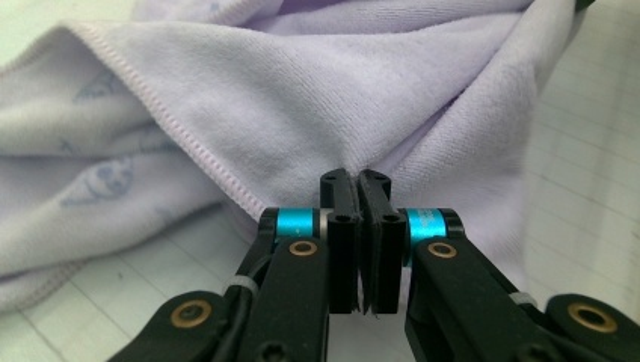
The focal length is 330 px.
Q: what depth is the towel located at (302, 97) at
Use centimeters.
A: 11.6
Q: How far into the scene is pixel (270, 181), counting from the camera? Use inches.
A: 4.6
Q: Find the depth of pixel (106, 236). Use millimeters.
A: 137
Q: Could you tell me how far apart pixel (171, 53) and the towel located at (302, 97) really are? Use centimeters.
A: 5.3
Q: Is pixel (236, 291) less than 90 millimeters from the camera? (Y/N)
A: Y
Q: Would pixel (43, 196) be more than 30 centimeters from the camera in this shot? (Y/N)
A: N
